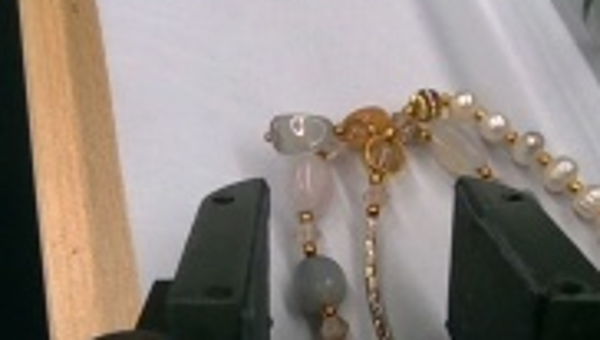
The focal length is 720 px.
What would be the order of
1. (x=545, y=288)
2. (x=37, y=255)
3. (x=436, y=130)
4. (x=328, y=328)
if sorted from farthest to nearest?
(x=37, y=255)
(x=436, y=130)
(x=328, y=328)
(x=545, y=288)

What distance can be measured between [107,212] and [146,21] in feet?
0.132

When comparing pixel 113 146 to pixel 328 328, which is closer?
pixel 328 328

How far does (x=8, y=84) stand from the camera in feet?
0.779

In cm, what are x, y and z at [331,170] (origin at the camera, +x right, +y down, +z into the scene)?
(0.6, 0.0, 12.9)

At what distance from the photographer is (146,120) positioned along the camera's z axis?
0.135 metres

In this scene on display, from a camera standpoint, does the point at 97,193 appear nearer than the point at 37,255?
Yes

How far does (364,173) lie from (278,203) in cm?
1.6

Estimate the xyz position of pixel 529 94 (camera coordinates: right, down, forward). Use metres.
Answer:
(0.044, -0.015, 0.138)

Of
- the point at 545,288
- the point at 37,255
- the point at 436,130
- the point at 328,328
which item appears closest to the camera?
the point at 545,288

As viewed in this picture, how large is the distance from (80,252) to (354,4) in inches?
2.95

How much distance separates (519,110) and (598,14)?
2.2cm

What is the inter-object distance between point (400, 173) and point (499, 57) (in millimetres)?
35

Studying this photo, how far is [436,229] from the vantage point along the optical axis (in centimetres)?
12.3

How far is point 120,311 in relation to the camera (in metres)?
0.131

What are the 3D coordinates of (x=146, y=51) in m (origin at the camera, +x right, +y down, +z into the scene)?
(-0.031, -0.024, 0.144)

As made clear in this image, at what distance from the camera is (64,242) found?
14.2cm

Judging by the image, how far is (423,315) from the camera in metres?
0.114

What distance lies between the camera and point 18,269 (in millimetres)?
204

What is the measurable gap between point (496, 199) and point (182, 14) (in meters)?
0.088

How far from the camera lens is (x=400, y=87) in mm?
139

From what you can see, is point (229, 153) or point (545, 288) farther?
point (229, 153)

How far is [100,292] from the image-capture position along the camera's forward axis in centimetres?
13.4
